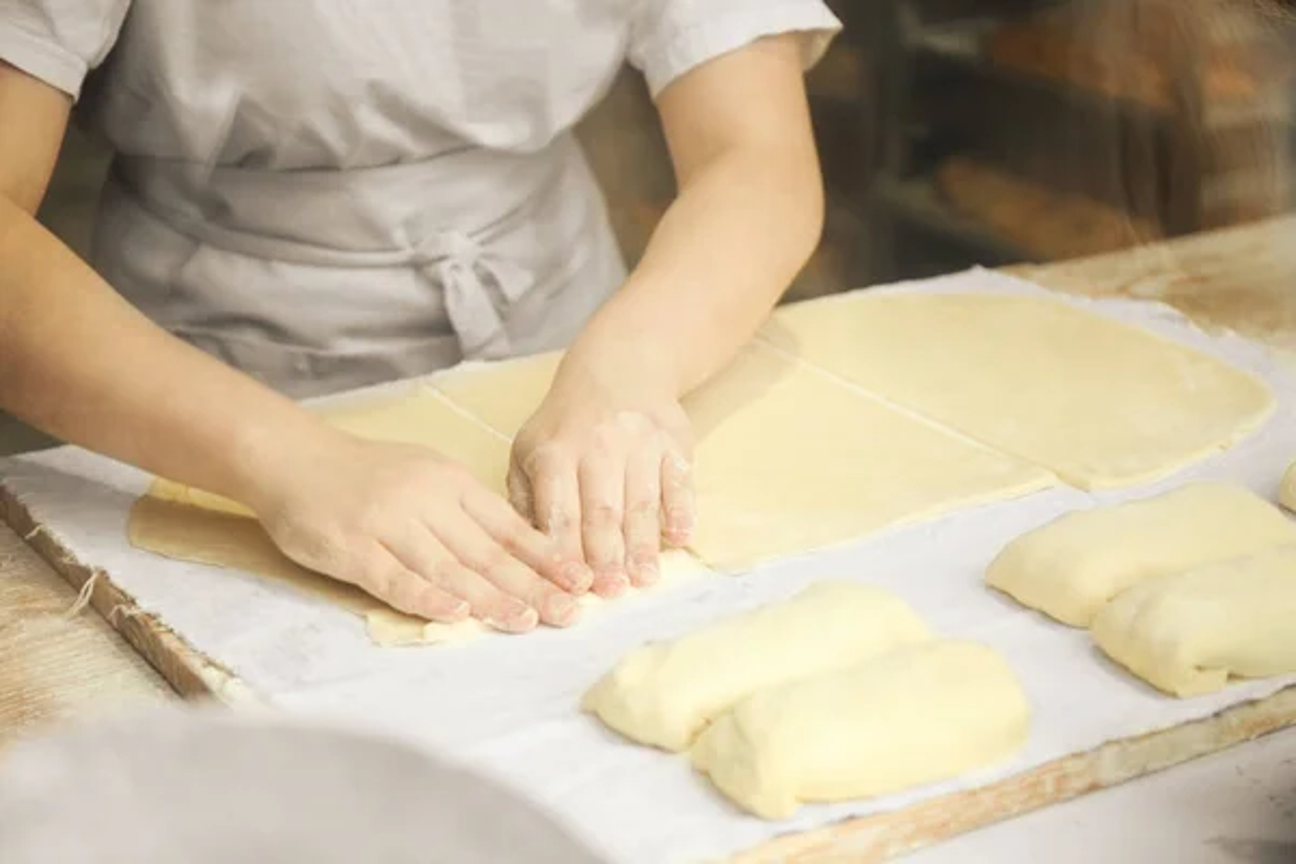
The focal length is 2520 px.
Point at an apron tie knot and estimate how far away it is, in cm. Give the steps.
Pixel: (474, 290)
Edges: (448, 232), (504, 355)
Size in the image = sqrt((504 - 448)^2 + (355 - 232)^2) = 135 px
Real size: about 10.0 cm
Distance = focal length * real size / size in the image = 2520 * 10.0 / 135 = 186.7 cm
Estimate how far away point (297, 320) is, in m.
1.846
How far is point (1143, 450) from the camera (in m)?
1.639
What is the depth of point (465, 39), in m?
1.765
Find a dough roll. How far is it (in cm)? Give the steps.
Pixel: (869, 731)
Edges: (696, 765), (1024, 696)
Size in the image = sqrt((1024 - 696)^2 + (765 - 696)^2) = 335 px
Real size: about 17.1 cm
Distance = focal length * real size / size in the image = 2520 * 17.1 / 335 = 128.6 cm
